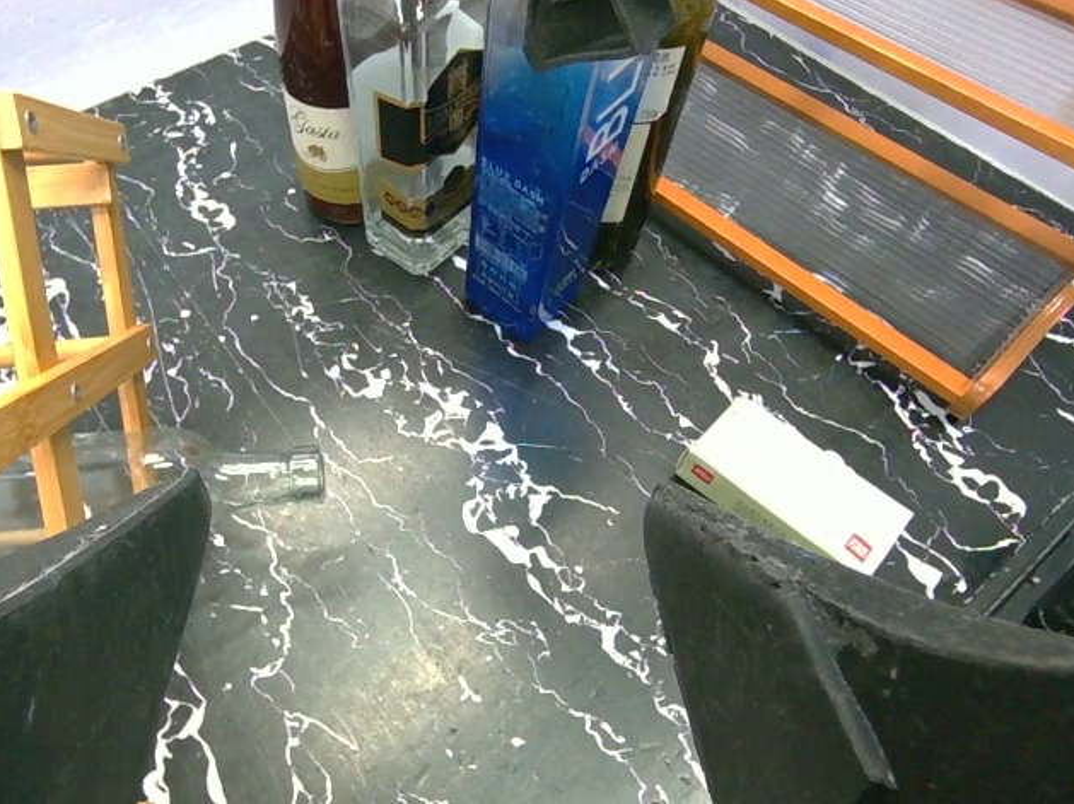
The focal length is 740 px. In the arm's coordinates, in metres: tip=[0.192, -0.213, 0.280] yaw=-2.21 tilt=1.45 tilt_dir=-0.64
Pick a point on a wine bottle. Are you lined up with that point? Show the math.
Wine bottle: pixel (308, 17)
Spot straight below the gripper: (418, 722)
Error right in the picture: about -0.068 m
Error up in the picture: about 0.348 m
Picture right, in the arm's axes = (cos(yaw), sin(yaw)) = (cos(-2.21), sin(-2.21)) = (-0.597, -0.803)
Picture up, in the arm's axes = (-sin(yaw), cos(yaw)) = (0.803, -0.597)
Move = error right * picture right + error up * picture up = -0.068 * (-0.597, -0.803) + 0.348 * (0.803, -0.597) = (0.320, -0.153) m
Target = tip + move = (0.192, -0.213) + (0.320, -0.153) = (0.512, -0.366) m
Distance to move = sqrt(0.320^2 + (-0.153)^2) = 0.355 m
Lined up (within 0.02 m)? 0.355 >= 0.02, so no
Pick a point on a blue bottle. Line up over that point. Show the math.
Blue bottle: pixel (559, 108)
Spot straight below the gripper: (418, 722)
Error right in the picture: about 0.063 m
Error up in the picture: about 0.236 m
Picture right, in the arm's axes = (cos(yaw), sin(yaw)) = (cos(-2.21), sin(-2.21)) = (-0.597, -0.803)
Picture up, in the arm's axes = (-sin(yaw), cos(yaw)) = (0.803, -0.597)
Move = error right * picture right + error up * picture up = 0.063 * (-0.597, -0.803) + 0.236 * (0.803, -0.597) = (0.152, -0.191) m
Target = tip + move = (0.192, -0.213) + (0.152, -0.191) = (0.344, -0.404) m
Distance to move = sqrt(0.152^2 + (-0.191)^2) = 0.244 m
Lined up before the move (within 0.02 m)? 0.244 >= 0.02, so no
